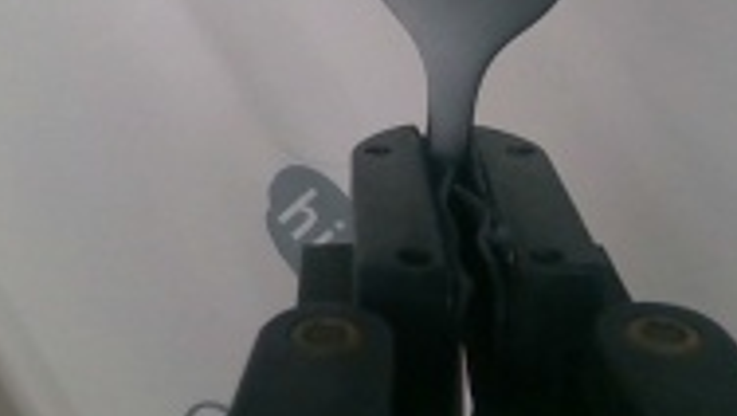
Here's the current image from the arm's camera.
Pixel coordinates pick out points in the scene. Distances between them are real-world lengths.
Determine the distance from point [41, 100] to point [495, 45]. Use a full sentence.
Taking depth into account, point [41, 100] and point [495, 45] are 12.1 cm apart.
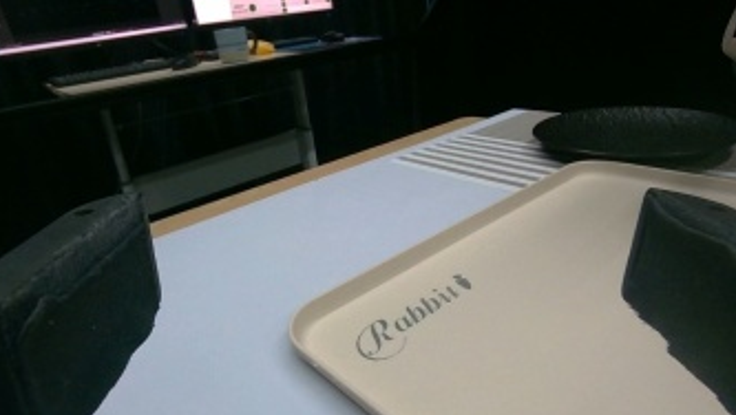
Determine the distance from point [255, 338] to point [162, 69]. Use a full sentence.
Taking depth into account, point [255, 338] and point [162, 69] are 136.4 cm apart.
